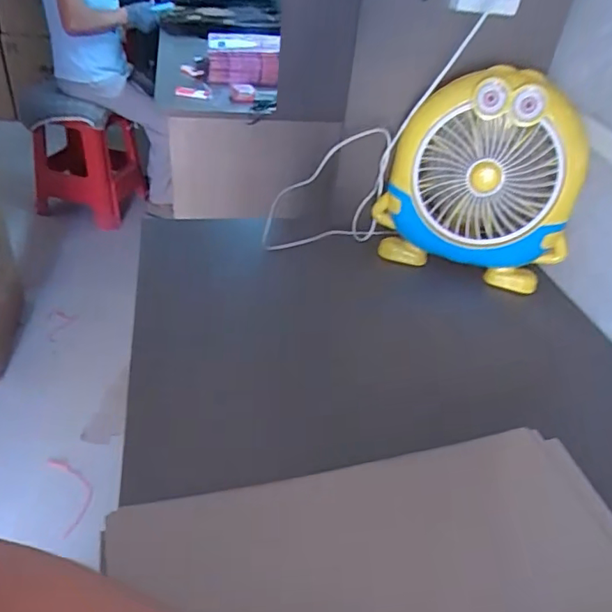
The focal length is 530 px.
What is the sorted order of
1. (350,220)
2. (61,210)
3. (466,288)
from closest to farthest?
(466,288), (350,220), (61,210)

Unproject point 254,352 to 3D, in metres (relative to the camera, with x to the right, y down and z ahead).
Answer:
(-0.085, 0.076, 0.860)

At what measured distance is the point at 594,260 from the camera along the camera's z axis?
704 millimetres

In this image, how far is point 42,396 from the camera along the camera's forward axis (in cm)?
147.6

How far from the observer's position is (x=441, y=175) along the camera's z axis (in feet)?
2.42

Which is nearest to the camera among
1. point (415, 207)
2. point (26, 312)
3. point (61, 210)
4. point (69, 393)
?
point (415, 207)

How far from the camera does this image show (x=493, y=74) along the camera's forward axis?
0.65 m

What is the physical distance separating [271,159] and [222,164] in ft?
0.51

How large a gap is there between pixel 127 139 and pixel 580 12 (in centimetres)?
190.9

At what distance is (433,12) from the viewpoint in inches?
28.35

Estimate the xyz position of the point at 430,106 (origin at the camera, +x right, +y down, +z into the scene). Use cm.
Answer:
(16.0, -25.6, 68.5)

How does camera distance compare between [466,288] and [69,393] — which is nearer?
[466,288]

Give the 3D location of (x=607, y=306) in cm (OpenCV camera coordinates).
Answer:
(39.8, 0.1, 69.7)

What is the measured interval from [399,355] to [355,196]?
0.26m

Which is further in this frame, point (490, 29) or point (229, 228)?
point (229, 228)

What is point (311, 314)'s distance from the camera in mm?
847

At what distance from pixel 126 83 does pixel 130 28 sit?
0.39 metres

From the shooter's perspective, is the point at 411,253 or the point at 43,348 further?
the point at 43,348

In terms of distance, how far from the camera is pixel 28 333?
66.54 inches

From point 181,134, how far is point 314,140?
0.35 meters

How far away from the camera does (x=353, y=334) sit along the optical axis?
33.37 inches

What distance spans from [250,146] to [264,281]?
727 millimetres

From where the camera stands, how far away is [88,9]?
214.1 cm
